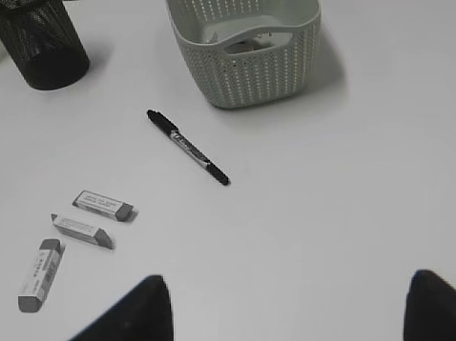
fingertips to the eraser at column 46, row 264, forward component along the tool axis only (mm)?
about 248 millimeters
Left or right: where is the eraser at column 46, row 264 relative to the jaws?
left
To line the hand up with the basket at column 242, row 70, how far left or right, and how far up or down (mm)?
left by 41 millimeters; up by 5 millimeters
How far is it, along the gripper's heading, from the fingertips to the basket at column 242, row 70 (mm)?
about 402 millimeters
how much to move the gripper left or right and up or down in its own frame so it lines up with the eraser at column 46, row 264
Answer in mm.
left by 201 millimeters; down by 132 millimeters
